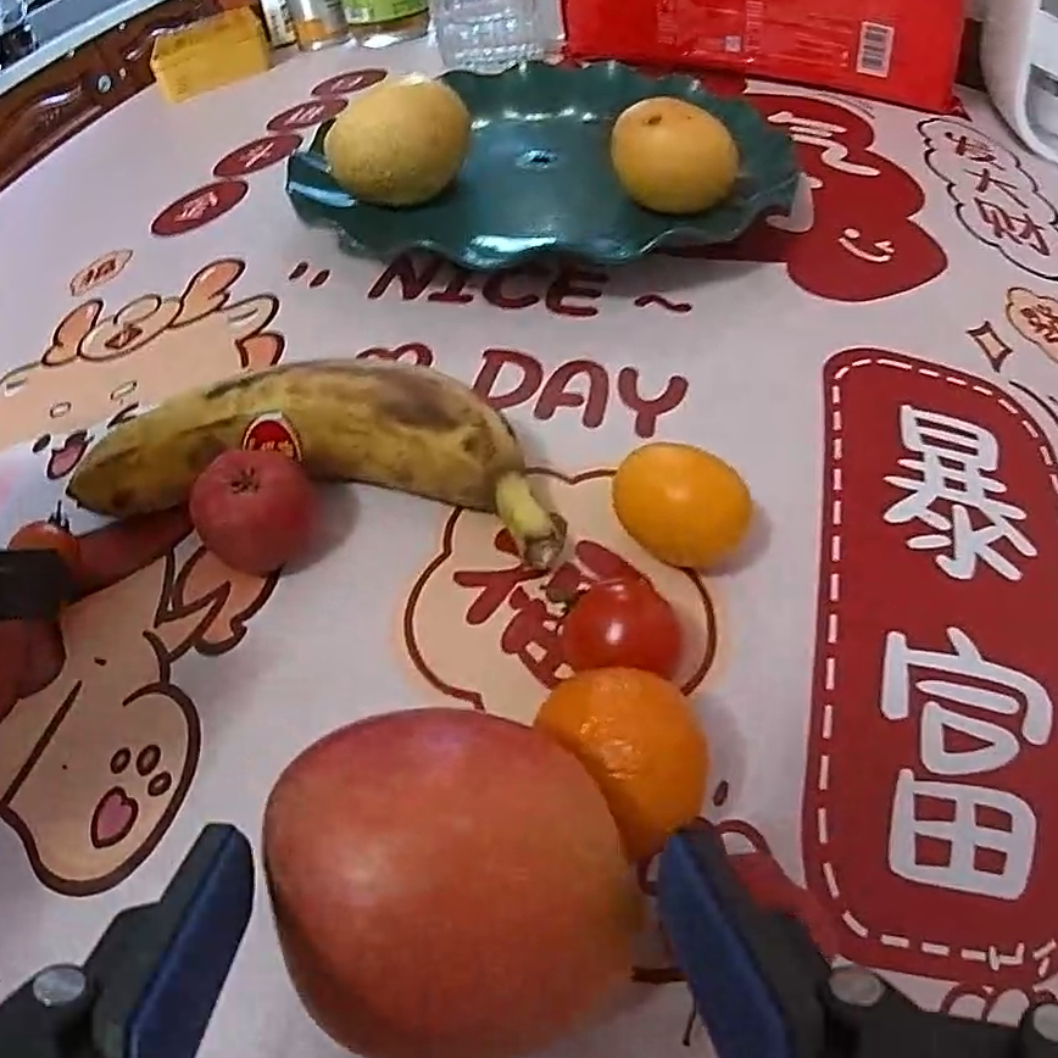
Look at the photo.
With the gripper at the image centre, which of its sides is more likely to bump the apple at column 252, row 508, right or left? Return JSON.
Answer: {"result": "left"}
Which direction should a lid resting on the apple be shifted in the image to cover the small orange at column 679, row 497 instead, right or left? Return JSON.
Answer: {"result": "right"}
